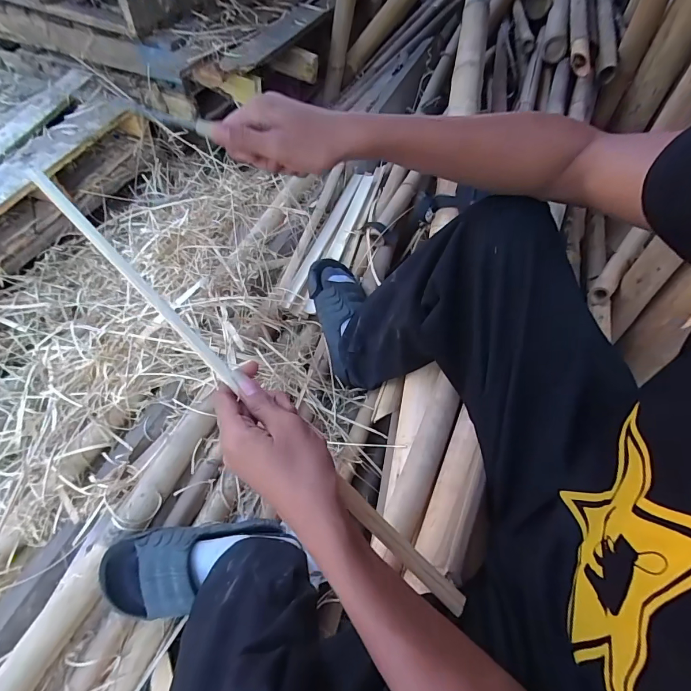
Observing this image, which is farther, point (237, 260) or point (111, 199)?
point (111, 199)

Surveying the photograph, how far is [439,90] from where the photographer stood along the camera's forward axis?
1322mm

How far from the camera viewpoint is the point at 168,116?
115.5 centimetres

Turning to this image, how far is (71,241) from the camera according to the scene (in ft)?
3.388

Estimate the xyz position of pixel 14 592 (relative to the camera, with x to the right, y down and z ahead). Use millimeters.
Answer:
(-480, 358, 569)

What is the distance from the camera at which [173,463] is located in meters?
0.639

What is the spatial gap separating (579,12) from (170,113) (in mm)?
1289

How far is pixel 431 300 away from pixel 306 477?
265 millimetres

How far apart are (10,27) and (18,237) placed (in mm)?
754

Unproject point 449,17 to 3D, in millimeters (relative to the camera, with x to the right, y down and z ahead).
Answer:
(453, -1432, 1698)

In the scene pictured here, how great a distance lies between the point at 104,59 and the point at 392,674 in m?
1.572

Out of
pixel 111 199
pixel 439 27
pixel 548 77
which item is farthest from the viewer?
pixel 439 27

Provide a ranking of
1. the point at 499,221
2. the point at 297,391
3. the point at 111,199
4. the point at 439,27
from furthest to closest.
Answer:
the point at 439,27
the point at 111,199
the point at 297,391
the point at 499,221

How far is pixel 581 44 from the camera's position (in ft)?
3.437

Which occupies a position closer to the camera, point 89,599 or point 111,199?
point 89,599

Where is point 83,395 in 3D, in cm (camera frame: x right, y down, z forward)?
(-47.2, 9.0, 70.6)

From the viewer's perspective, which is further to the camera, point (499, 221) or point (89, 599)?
point (89, 599)

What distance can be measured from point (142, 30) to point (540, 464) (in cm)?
132.4

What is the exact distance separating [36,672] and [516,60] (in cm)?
192.9

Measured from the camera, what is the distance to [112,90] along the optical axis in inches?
43.37

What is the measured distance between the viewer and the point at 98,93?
3.574ft

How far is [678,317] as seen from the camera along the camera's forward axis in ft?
2.312

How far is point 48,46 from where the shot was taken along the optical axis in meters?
1.181
